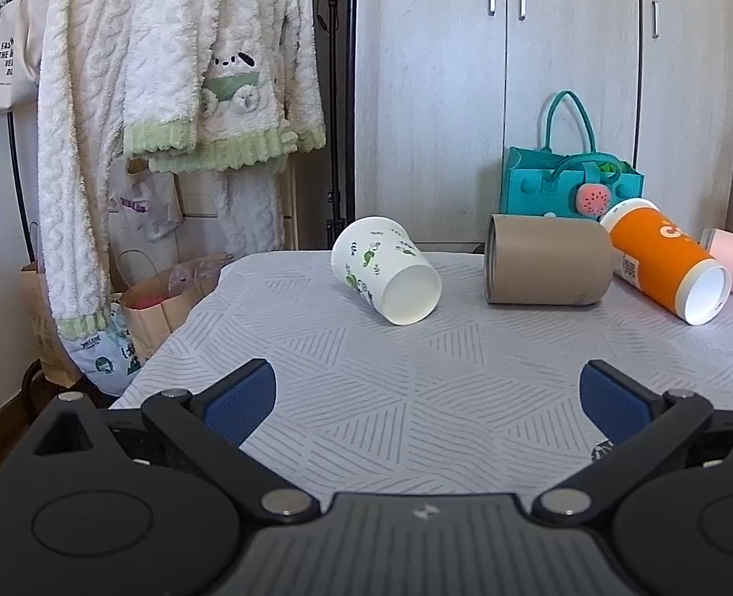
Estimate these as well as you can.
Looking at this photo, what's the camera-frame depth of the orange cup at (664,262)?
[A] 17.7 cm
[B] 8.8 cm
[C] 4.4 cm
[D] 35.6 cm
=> D
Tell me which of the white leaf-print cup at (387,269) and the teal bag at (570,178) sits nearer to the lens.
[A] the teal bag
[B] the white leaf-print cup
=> B
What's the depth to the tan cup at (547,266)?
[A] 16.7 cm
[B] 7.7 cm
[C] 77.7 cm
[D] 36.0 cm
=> D
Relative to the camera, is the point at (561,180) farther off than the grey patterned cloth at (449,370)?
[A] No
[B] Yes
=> B
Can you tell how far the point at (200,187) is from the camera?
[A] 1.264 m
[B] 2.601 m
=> A
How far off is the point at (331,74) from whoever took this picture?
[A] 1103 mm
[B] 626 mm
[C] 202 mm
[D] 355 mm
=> A
